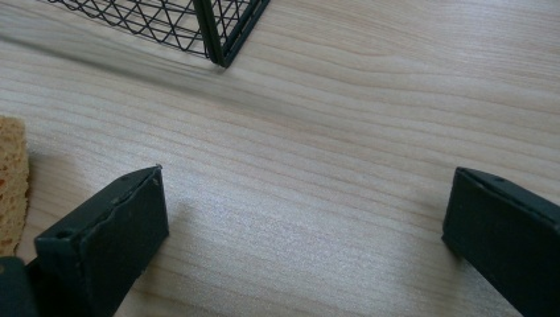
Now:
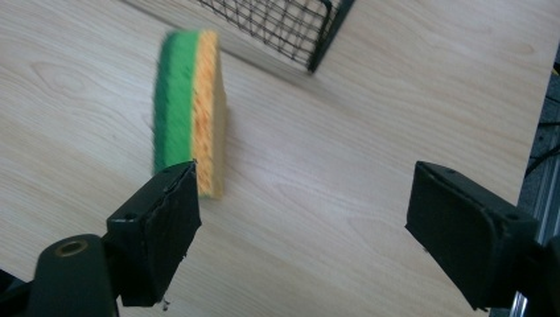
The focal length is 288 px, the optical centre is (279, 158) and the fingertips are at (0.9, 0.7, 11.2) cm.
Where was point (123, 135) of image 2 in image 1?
out of view
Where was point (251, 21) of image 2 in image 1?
[118, 9]
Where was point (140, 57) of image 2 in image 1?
out of view
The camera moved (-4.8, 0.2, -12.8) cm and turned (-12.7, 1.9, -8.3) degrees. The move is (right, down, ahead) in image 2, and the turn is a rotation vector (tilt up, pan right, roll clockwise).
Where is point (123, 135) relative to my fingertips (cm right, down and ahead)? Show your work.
Same point in image 1: out of view, so can't triangulate
Depth by eye ≈ 21.8 cm
Right of the camera = (x - centre x) * depth / focal length = (123 - 279) * 21.8 / 288 = -11.8 cm
Down from the camera = (y - centre y) * depth / focal length = (135 - 158) * 21.8 / 288 = -1.7 cm
Offset = (right, down, depth) - fingertips = (-11.8, -1.7, 21.8) - (0.9, 0.7, 11.2) = (-12.7, -2.4, 10.6) cm
If I closed now, would that point be between the fingertips? no
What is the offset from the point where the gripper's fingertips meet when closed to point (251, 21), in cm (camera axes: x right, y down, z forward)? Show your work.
Same point in image 1: (118, 9)
Lens distortion: small
Without the rotation = (118, 9) rotated by (12.7, -1.9, 8.3) degrees = (109, -117)
Parallax in x = 109 - 251 = -142 px
Pixels from centre = 109 - 279 = -170 px
Depth = (focal length * move right - pixels from centre * move ahead) / parallax = (288 * (-4.8) - (-170) * (-12.8)) / (-142) = (-1382.4 - 2176) / (-142) = -3558.4 / (-142) = 25.1 cm
Right of the camera = (x - centre x) * depth / focal length = (251 - 279) * 25.1 / 288 = -2.4 cm
Down from the camera = (y - centre y) * depth / focal length = (21 - 158) * 25.1 / 288 = -11.9 cm
Offset = (right, down, depth) - fingertips = (-2.4, -11.9, 25.1) - (0.9, 0.7, 11.2) = (-3.3, -12.6, 13.9) cm
If I closed now, would that point be between the fingertips? no
